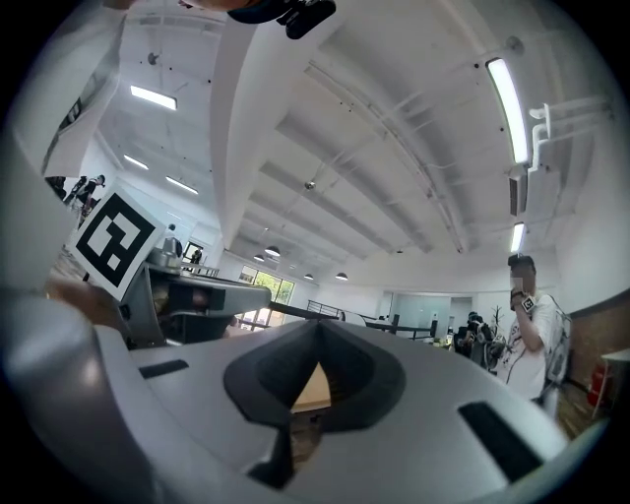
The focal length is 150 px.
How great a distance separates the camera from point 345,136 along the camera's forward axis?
2100 millimetres

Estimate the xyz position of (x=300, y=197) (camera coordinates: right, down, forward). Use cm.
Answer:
(-51.3, -143.5, 409.5)

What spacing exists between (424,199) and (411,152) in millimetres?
1349

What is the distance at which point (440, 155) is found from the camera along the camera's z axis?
1623 mm

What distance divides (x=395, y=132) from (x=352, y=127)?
68.4 centimetres

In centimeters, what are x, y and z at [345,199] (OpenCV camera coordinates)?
(68.2, -125.5, 372.2)

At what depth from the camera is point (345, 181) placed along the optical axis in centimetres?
314.6

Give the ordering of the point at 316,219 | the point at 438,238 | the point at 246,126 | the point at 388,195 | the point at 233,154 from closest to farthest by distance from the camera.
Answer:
the point at 246,126 → the point at 233,154 → the point at 388,195 → the point at 438,238 → the point at 316,219

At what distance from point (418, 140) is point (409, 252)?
13.997ft

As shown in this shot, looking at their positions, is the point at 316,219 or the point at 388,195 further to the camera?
the point at 316,219

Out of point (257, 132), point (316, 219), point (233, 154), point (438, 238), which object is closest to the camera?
point (233, 154)

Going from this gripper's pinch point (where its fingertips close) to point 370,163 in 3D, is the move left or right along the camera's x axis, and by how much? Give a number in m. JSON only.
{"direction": "right", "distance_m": 0.957}

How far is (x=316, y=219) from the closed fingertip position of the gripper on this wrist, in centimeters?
503.6

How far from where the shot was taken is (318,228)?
5509mm

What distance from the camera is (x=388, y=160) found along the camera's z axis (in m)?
2.231

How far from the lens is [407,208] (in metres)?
3.129

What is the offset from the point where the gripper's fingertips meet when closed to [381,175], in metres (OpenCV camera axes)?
(1.221, -1.448, 2.489)

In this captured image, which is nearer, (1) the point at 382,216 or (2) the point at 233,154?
(2) the point at 233,154

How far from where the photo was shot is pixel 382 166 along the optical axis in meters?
2.398

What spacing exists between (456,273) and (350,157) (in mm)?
4414

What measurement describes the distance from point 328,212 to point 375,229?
167.8cm

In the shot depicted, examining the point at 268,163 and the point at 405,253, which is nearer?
the point at 268,163

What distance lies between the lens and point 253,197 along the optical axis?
4607mm

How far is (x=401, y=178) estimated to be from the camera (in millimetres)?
2470

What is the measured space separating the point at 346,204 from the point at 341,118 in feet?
7.459

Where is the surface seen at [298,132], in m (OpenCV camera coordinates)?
(-0.358, -2.066, 2.262)
